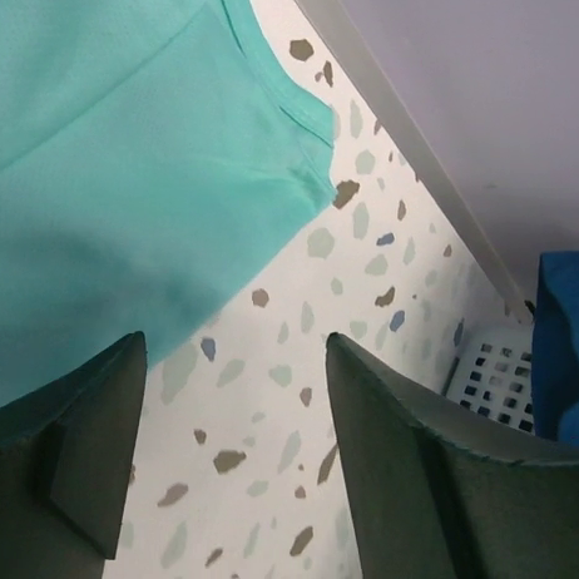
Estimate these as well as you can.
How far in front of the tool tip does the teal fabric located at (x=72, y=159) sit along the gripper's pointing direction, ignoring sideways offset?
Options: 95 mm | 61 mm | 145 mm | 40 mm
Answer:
40 mm
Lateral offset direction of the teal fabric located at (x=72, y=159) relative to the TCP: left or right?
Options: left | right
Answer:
left
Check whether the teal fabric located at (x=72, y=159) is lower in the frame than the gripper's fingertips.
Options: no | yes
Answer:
no
